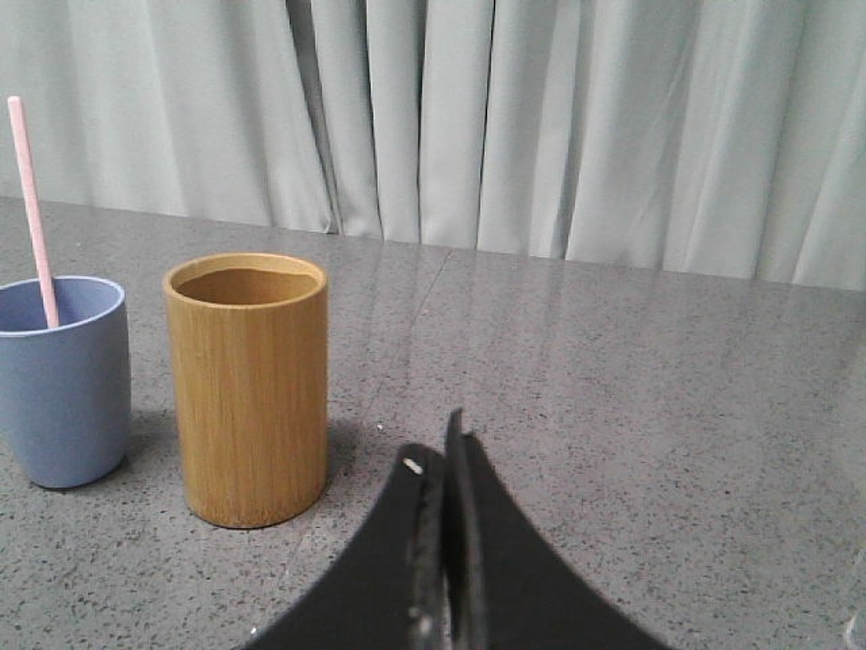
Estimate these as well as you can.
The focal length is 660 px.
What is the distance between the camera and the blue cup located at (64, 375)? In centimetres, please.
34.9 cm.
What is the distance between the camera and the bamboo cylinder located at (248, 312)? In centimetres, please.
31.3 cm.
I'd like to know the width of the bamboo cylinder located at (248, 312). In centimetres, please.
It's about 7.6 cm across.
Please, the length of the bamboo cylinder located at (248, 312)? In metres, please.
Roughly 0.150 m at its longest.
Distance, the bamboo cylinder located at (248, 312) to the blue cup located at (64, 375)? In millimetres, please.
It's about 116 mm.
